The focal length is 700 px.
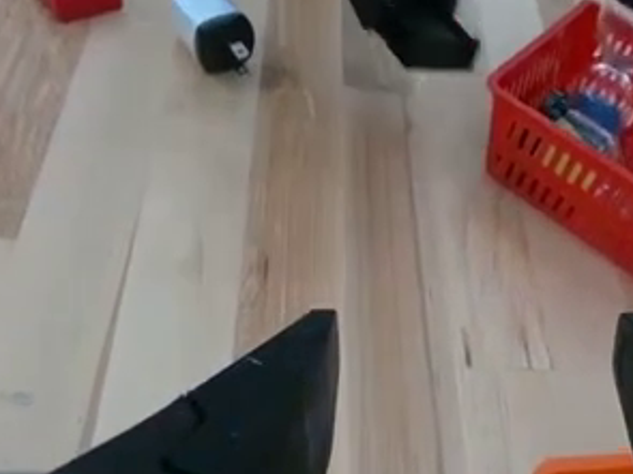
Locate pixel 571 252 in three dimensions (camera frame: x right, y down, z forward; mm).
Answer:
(123, 7, 322)

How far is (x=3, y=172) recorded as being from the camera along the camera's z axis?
311mm

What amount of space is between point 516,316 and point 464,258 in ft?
0.12

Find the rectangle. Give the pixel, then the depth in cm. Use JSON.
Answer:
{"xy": [430, 37], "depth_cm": 29.7}

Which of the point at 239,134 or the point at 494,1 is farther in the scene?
the point at 494,1

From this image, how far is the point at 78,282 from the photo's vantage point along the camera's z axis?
0.28 m

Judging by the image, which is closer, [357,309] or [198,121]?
[357,309]

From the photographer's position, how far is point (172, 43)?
0.38 m

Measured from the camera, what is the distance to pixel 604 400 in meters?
0.28

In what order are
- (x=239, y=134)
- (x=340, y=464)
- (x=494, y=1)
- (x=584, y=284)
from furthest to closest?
(x=494, y=1), (x=239, y=134), (x=584, y=284), (x=340, y=464)

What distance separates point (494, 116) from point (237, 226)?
0.412 ft

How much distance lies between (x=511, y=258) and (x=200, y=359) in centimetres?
14.6

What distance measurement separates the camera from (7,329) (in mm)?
269

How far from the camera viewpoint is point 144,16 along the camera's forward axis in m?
0.39

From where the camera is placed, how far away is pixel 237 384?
0.08m

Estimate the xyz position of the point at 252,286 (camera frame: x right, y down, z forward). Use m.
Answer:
(-0.025, 0.020, 0.291)

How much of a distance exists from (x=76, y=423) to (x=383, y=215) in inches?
5.98

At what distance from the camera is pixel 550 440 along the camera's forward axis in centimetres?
26.4
